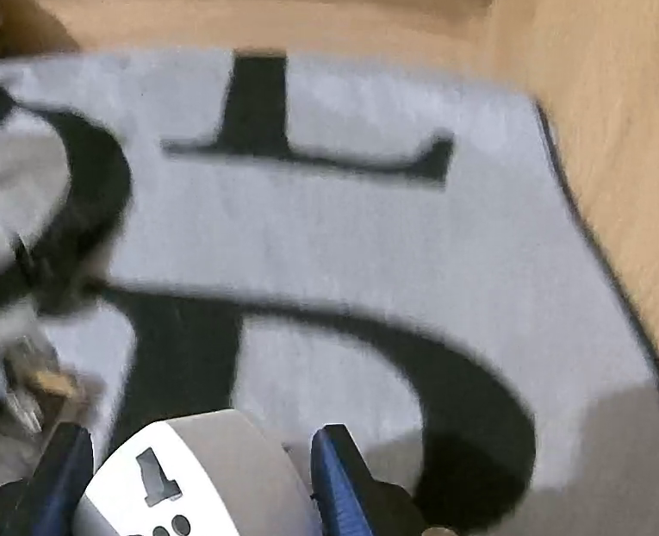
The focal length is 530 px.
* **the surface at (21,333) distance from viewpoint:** 19 cm
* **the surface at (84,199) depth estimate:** 25 cm
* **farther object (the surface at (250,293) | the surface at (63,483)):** the surface at (250,293)
